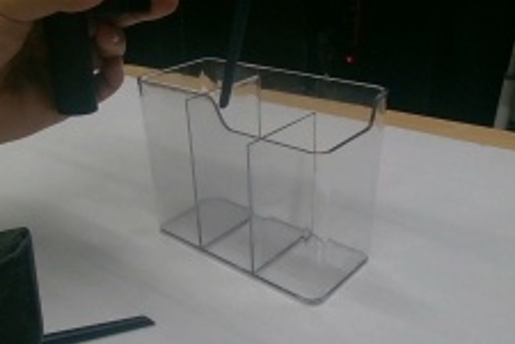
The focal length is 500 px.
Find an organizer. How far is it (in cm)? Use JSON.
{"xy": [264, 161], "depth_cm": 23.8}
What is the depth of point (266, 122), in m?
0.306
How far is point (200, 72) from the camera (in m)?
0.316
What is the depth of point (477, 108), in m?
1.872
